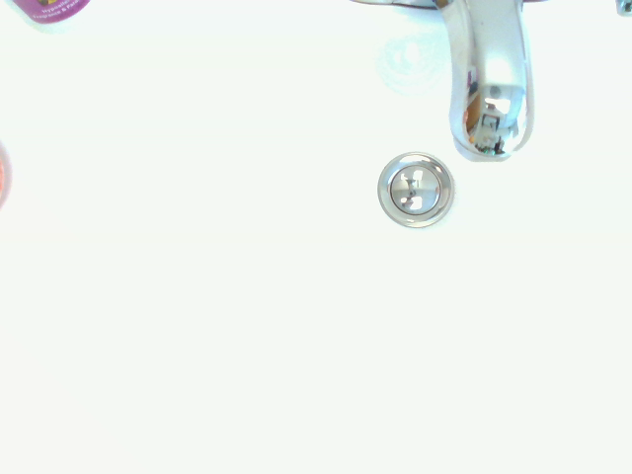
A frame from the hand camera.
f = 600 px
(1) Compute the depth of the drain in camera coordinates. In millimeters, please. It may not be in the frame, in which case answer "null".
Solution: ~447 millimetres
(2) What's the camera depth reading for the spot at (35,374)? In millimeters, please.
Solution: ~459 millimetres
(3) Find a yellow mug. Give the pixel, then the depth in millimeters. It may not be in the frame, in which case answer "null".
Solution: null
